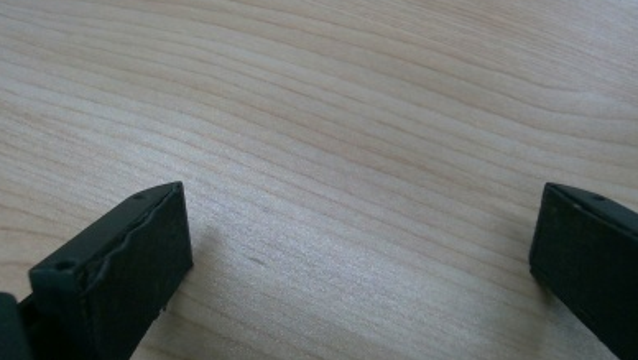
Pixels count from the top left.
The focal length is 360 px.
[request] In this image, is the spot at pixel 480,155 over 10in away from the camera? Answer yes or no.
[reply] no
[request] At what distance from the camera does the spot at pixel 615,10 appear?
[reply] 0.134m
